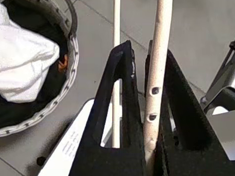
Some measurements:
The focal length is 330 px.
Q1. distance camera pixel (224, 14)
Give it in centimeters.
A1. The camera is 133.0 centimeters from pixel (224, 14).

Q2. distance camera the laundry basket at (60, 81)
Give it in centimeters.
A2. The camera is 74.7 centimeters from the laundry basket at (60, 81).

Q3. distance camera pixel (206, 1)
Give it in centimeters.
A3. The camera is 131.9 centimeters from pixel (206, 1).

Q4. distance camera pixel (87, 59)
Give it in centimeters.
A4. The camera is 112.0 centimeters from pixel (87, 59).

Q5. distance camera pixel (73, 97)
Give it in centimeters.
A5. The camera is 107.5 centimeters from pixel (73, 97).

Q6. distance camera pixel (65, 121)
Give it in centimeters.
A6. The camera is 104.8 centimeters from pixel (65, 121).

